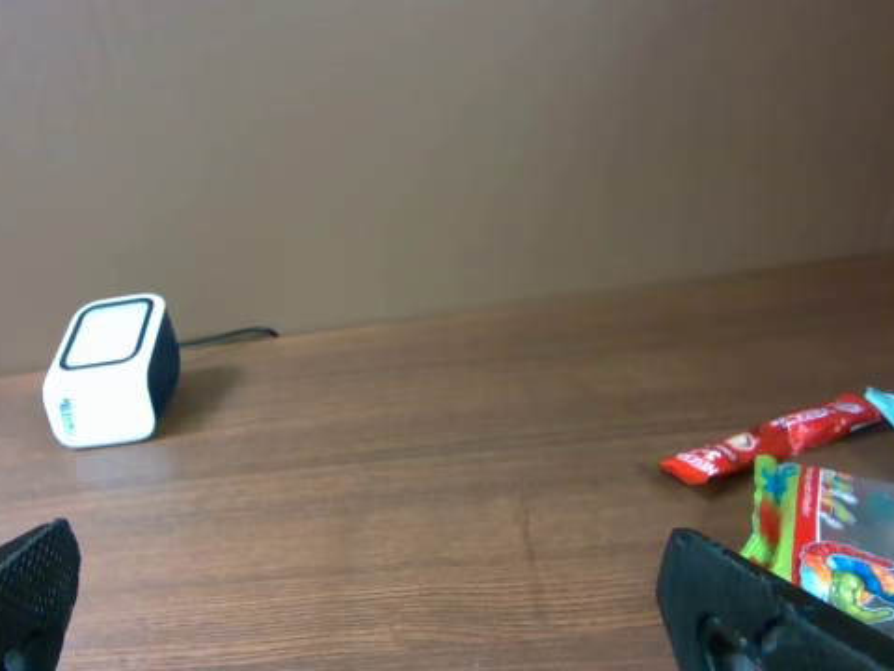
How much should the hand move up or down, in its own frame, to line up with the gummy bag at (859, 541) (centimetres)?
12.5 centimetres down
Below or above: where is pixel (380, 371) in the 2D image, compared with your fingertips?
Above
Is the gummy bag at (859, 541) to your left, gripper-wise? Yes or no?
No
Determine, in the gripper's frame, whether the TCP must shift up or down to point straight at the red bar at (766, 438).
Down
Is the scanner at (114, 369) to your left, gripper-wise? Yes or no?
Yes
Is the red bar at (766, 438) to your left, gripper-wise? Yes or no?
No
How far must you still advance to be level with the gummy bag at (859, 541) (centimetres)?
13.5 centimetres
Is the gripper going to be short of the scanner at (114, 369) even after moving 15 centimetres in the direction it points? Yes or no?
Yes
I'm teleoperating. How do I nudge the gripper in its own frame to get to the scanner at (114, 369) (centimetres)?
20.6 centimetres left, 15.6 centimetres down, 35.3 centimetres forward
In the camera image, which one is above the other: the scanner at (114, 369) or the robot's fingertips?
The scanner at (114, 369)
